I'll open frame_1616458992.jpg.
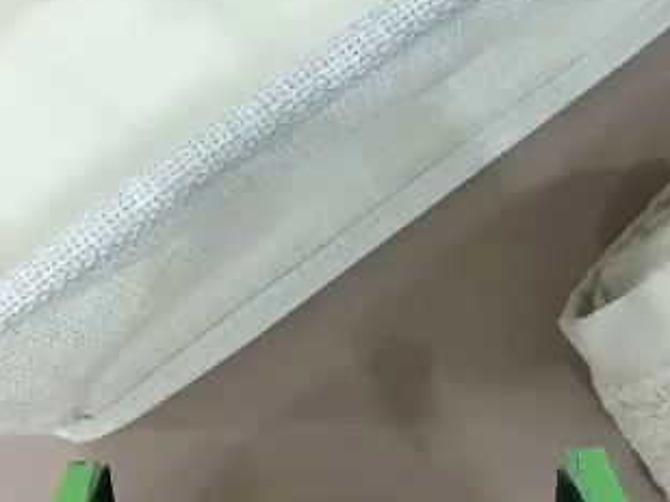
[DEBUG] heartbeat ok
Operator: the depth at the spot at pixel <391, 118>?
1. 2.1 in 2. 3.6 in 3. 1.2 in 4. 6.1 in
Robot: 4
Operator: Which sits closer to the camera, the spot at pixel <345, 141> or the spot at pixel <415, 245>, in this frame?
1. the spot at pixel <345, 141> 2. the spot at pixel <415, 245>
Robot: 1
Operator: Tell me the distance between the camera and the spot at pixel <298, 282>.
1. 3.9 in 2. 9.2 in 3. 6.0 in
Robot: 2
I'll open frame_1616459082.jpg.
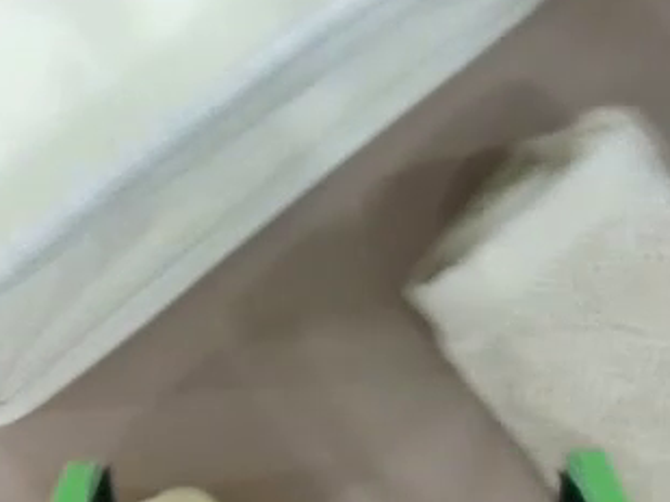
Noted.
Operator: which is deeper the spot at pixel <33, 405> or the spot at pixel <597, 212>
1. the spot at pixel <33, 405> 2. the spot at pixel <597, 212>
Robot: 1
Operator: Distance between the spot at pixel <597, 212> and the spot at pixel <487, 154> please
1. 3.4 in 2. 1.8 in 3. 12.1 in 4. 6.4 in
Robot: 1
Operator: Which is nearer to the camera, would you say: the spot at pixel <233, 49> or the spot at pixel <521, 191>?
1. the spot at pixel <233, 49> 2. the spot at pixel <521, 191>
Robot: 2
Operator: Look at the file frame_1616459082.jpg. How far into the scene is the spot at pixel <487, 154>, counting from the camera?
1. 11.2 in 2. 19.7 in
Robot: 1
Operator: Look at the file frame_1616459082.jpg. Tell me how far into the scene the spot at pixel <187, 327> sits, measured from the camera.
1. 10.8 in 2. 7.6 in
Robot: 1
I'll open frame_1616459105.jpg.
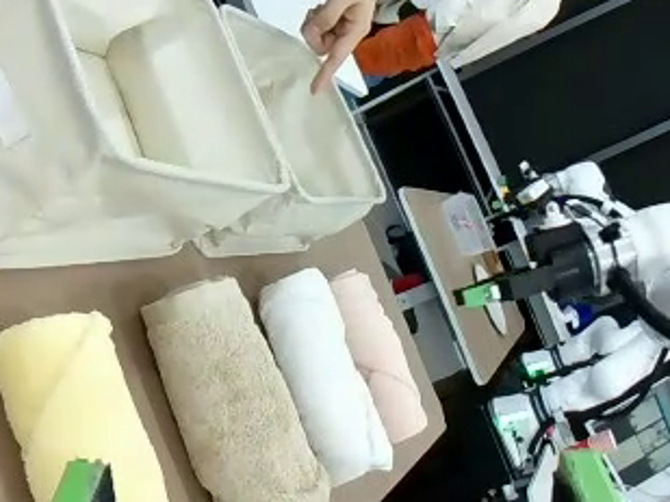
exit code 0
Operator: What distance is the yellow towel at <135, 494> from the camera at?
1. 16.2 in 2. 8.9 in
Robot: 1
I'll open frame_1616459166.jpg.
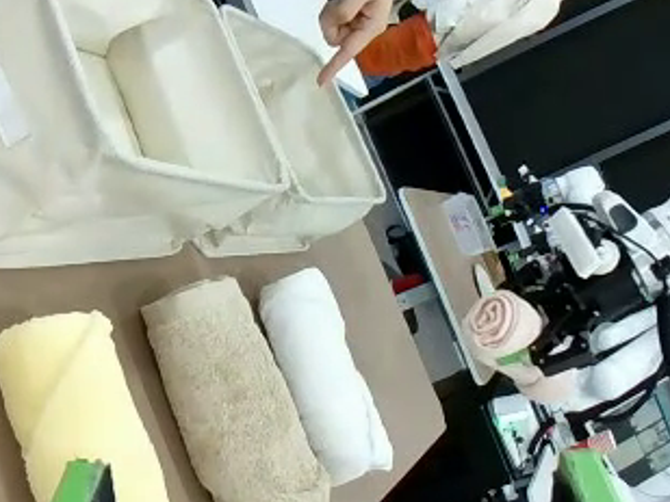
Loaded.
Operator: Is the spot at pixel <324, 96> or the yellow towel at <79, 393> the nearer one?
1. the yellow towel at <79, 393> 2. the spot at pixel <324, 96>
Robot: 1
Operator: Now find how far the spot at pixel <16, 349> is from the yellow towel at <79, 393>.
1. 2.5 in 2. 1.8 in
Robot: 2
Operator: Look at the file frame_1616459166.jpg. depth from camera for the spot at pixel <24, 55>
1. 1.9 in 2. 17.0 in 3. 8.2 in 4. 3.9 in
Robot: 2
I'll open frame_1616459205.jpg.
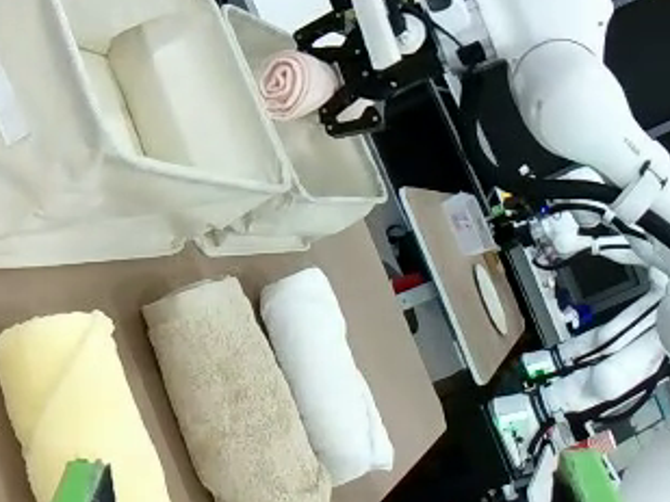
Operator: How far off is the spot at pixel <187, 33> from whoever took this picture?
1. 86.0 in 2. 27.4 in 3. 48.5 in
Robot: 2
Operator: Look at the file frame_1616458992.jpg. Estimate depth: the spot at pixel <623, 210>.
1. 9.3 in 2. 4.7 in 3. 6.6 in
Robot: 1
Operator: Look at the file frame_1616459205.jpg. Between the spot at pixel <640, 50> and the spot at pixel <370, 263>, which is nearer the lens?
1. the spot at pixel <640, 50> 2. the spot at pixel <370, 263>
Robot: 2
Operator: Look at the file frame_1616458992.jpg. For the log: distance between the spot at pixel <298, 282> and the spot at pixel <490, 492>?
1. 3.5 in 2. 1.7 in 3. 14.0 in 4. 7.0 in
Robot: 1
